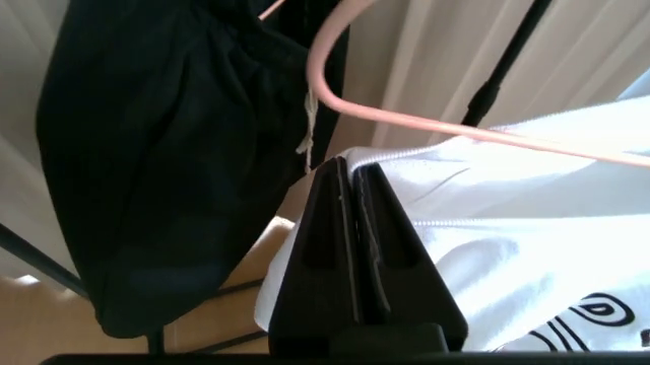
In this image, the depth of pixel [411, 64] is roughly 754 millimetres.
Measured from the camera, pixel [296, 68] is 309 millimetres away.
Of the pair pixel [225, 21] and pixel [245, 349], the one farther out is pixel [245, 349].
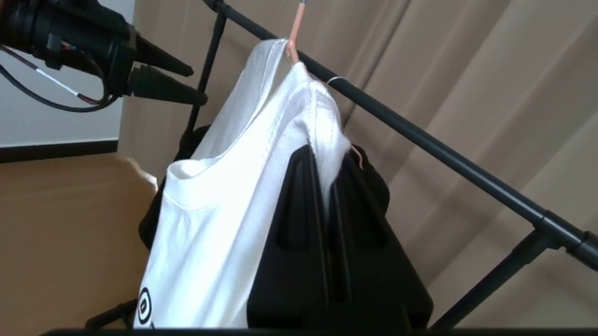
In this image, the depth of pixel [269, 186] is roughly 145 millimetres.
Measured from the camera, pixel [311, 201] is 96 millimetres away.
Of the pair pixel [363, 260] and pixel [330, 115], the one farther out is pixel [330, 115].
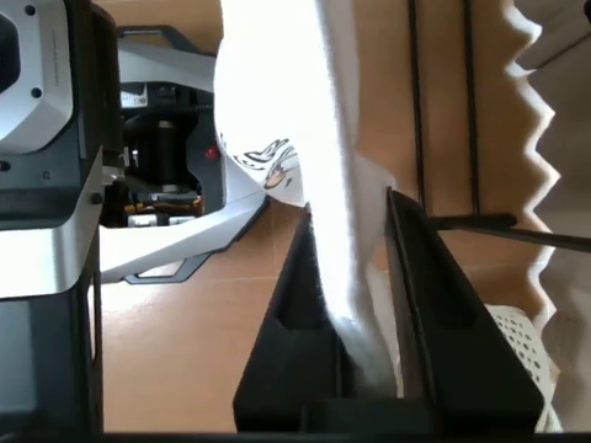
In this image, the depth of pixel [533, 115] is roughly 1085 millimetres.
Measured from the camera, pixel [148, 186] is 949 millimetres away.
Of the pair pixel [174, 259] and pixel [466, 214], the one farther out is pixel [466, 214].
